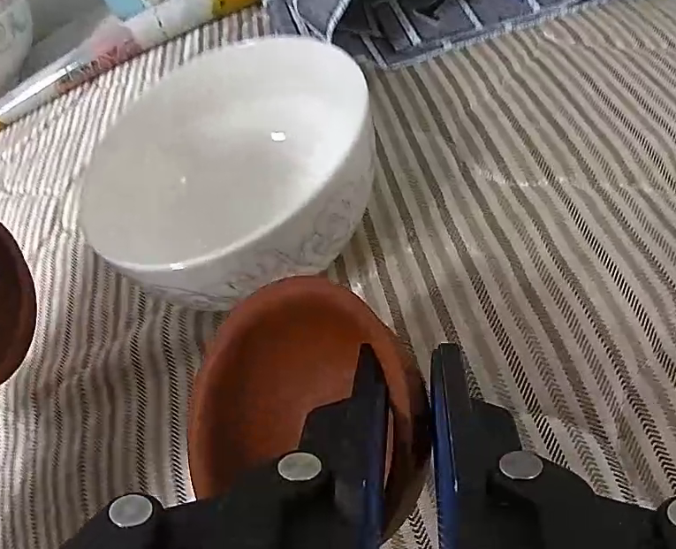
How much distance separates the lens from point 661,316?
167mm

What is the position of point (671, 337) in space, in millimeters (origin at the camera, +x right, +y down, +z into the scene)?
(114, 24, 162)

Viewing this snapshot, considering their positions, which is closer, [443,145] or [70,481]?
[70,481]

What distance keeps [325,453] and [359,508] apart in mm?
13

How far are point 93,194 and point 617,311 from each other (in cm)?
20.5

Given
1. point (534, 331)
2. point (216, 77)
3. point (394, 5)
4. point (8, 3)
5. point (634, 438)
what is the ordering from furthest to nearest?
1. point (8, 3)
2. point (394, 5)
3. point (216, 77)
4. point (534, 331)
5. point (634, 438)

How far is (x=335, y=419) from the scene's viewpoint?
9.5cm

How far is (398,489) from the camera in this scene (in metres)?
0.102

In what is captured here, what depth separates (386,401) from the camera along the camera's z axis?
0.103 metres

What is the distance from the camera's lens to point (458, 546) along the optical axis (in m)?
0.069

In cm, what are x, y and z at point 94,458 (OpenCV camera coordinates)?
(-10.3, 7.8, 20.3)

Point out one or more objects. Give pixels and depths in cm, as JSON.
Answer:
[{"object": "white bowl", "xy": [230, 168], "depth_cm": 24.1}, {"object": "lighter brown dish", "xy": [292, 385], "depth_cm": 14.2}]

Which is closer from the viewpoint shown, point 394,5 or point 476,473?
point 476,473

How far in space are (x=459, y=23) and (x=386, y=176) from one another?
0.114 metres

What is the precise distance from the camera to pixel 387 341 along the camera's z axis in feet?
0.371

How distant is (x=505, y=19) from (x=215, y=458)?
0.904ft

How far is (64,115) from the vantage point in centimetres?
37.4

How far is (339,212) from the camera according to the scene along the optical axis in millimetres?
179
